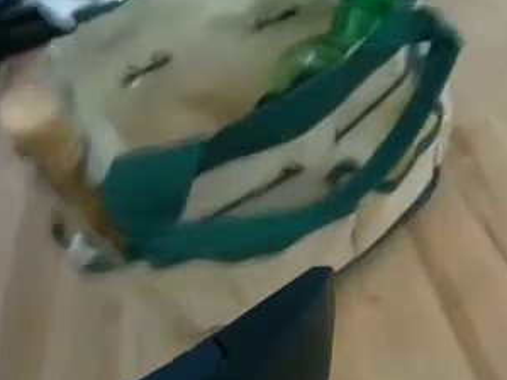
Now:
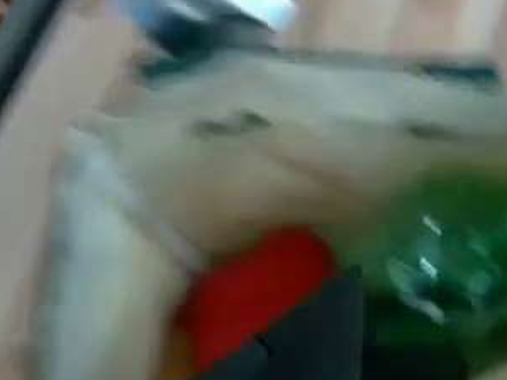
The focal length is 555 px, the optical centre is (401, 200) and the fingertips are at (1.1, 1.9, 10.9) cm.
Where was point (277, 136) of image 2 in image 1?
[178, 71]
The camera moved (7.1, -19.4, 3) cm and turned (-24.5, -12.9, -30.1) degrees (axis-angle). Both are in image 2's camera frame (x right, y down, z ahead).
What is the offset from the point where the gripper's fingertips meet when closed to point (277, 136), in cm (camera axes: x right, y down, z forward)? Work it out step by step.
Same point in image 1: (178, 71)
Lens distortion: small
With the camera's turn undone = (178, 71) rotated by (24.5, 12.9, 30.1) degrees = (453, -291)
Disparity in y = -291 - 136 = -427 px
Pixels from centre = -291 - 200 = -491 px
Depth = (focal length * move down - pixels from centre * move ahead) / disparity = (555 * (-19.4) - (-491) * 3) / (-427) = (-10767 - (-1473)) / (-427) = -9294 / (-427) = 21.8 cm
Right of the camera = (x - centre x) * depth / focal length = (277 - 401) * 21.8 / 555 = -4.9 cm
Down from the camera = (y - centre y) * depth / focal length = (136 - 200) * 21.8 / 555 = -2.5 cm
Offset = (right, down, depth) - fingertips = (-4.9, -2.5, 21.8) - (1.1, 1.9, 10.9) = (-6.0, -4.4, 10.9) cm
Would closing now pinch that exact spot? no
